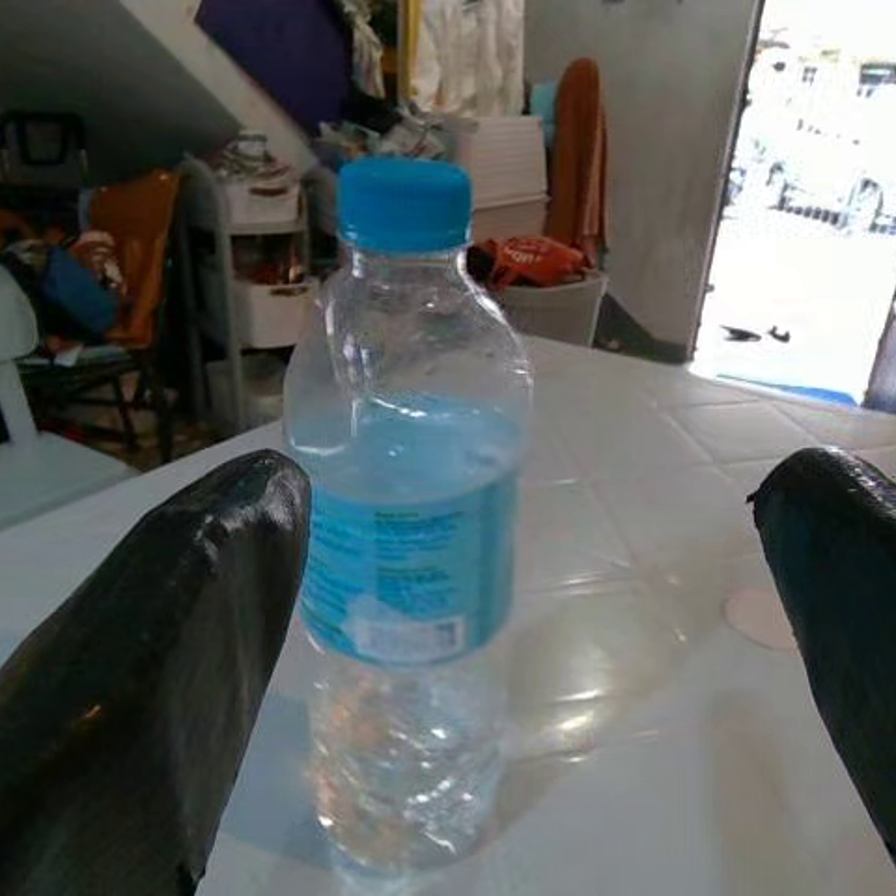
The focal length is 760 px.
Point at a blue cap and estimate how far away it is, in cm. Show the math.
Pixel: (406, 206)
Endpoints: (340, 206), (471, 206)
Span in the image = 471 − 340 = 131 px
Real span ≈ 3.0 cm
Depth = focal length × real span / span in the image = 760 × 3.0 / 131 = 17.4 cm
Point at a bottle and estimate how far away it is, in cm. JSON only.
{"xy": [409, 378], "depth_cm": 17.1}
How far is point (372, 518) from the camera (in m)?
0.173
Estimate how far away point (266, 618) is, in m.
0.083
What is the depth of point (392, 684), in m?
0.206
